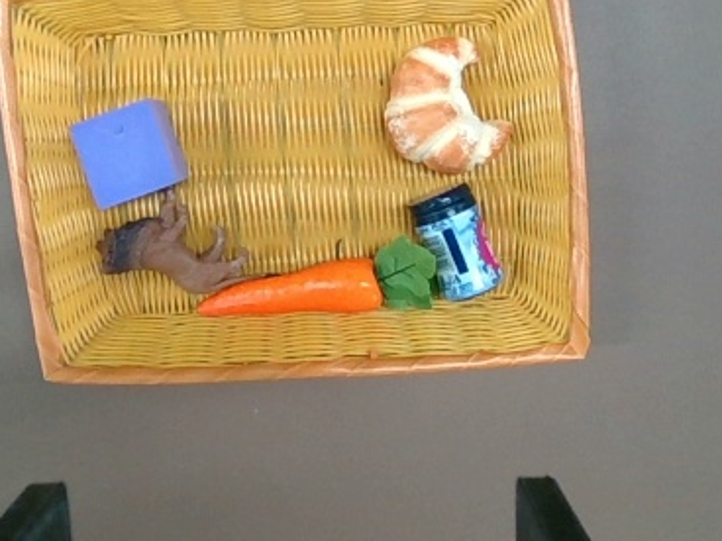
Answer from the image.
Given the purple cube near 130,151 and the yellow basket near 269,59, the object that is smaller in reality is the purple cube.
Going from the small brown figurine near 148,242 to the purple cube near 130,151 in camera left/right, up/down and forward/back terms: 2 mm to the left, 63 mm up and 38 mm back.
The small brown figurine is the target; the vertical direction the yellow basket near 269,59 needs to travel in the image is down.
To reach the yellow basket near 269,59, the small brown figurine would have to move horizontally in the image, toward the right.
